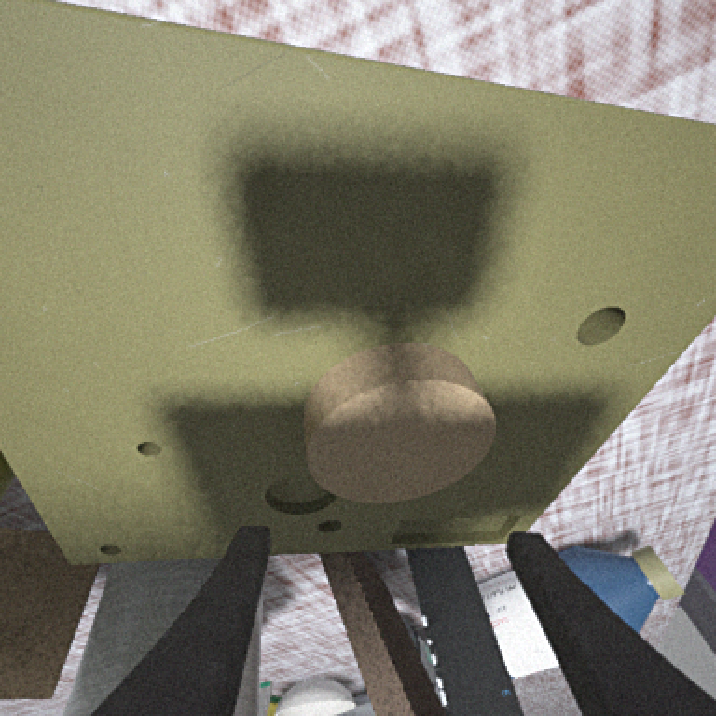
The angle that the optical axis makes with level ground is 50 deg.
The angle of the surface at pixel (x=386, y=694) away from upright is 0 deg.
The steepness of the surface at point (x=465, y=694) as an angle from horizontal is 90 deg.
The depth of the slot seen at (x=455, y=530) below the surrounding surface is 0.4cm.
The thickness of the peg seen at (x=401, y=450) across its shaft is 5.2cm.
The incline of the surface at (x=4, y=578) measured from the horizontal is 90 deg.
